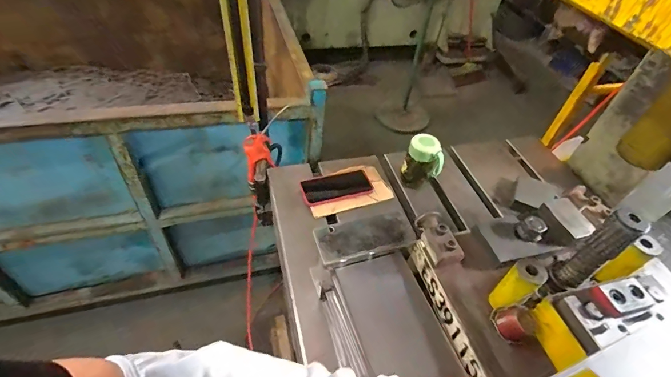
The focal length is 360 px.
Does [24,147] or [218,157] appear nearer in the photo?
[24,147]

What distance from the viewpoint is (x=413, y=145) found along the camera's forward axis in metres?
0.80

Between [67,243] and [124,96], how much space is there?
93.9 centimetres

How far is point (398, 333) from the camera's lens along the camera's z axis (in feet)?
1.88

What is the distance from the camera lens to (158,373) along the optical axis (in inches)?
10.99

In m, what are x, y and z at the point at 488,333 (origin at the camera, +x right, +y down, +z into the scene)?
(0.222, 0.211, 0.521)

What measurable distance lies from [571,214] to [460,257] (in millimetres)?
234

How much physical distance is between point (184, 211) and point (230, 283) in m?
0.62

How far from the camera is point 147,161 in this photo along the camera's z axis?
1.16 meters

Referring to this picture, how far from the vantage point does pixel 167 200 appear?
137.5 centimetres

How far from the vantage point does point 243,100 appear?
0.84m

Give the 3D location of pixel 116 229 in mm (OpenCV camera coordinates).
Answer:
(-766, 145, 1259)

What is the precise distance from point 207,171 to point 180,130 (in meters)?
0.27

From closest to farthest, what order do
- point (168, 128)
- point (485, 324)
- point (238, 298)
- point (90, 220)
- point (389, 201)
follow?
1. point (485, 324)
2. point (389, 201)
3. point (168, 128)
4. point (90, 220)
5. point (238, 298)

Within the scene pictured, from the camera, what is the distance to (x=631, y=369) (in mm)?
397

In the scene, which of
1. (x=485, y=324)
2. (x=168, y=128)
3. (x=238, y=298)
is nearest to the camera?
(x=485, y=324)

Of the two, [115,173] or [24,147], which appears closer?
[24,147]

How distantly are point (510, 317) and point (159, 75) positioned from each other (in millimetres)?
2023

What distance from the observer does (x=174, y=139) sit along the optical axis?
1.06m

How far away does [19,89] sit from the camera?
5.449 feet

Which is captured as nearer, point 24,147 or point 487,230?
point 487,230

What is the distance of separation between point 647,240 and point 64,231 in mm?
1531

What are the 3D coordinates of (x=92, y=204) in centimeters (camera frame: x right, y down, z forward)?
(-79.6, 5.3, 118.0)
